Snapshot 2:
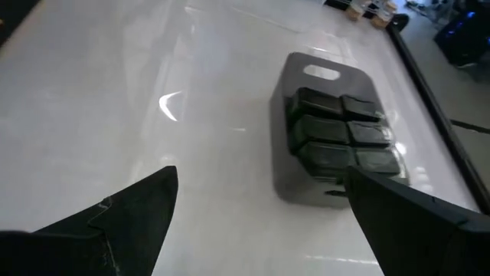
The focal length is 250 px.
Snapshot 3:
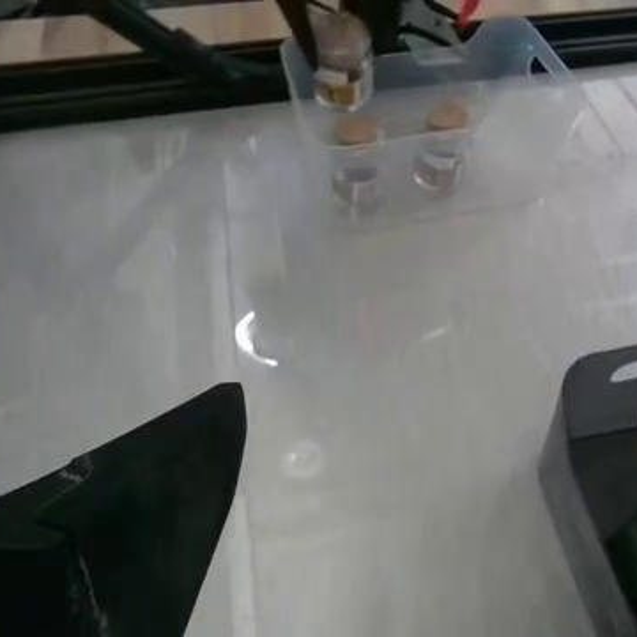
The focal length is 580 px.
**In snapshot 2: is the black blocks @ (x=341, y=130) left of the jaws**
No.

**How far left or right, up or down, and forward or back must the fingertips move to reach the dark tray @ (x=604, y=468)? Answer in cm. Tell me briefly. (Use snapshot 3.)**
10.0 cm to the right, 13.1 cm down and 16.9 cm forward in the hand's frame.

